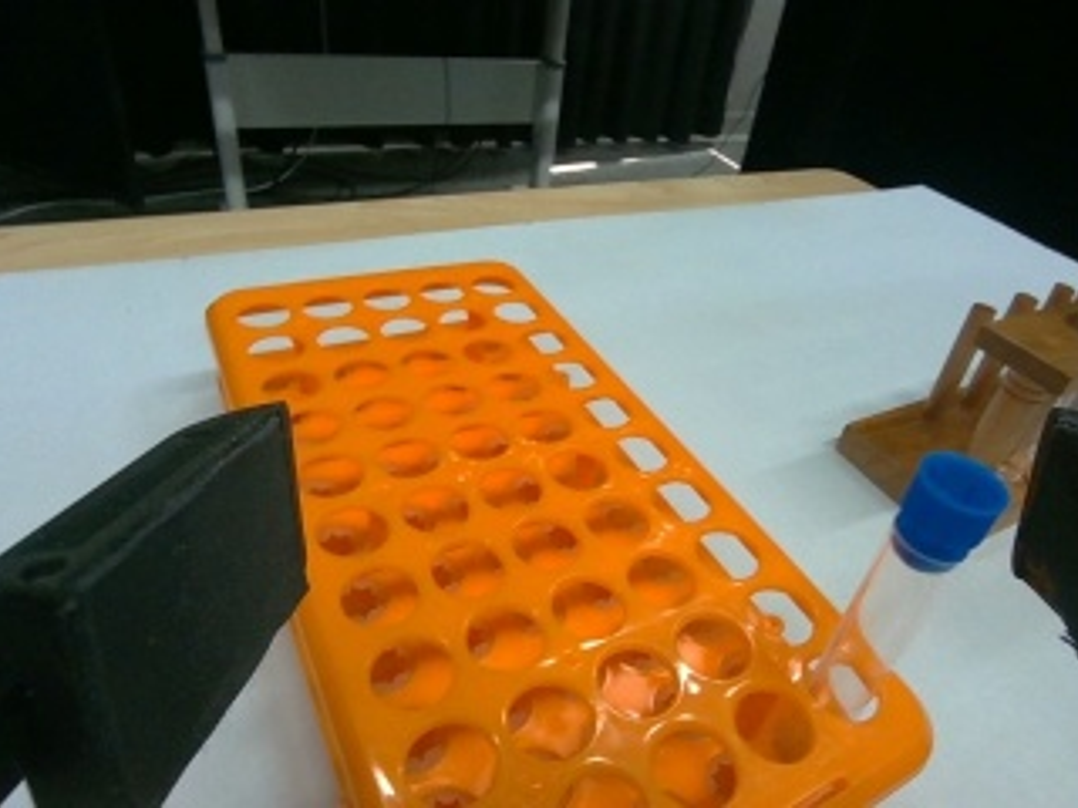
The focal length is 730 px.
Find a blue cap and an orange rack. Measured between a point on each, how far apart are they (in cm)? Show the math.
Blue cap: pixel (955, 503), depth ≈ 12.9 cm
Orange rack: pixel (567, 627), depth ≈ 18.1 cm
Difference in the image plane ≈ 8.0 cm
Depth difference = 18.1 - 12.9 = 5.2 cm
Distance = √(difference in the image plane² + depth difference²) = √(8.0² + 5.2²) = 9.5 cm
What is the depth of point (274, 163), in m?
1.977
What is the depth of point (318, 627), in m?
0.166
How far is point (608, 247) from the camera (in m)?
0.462
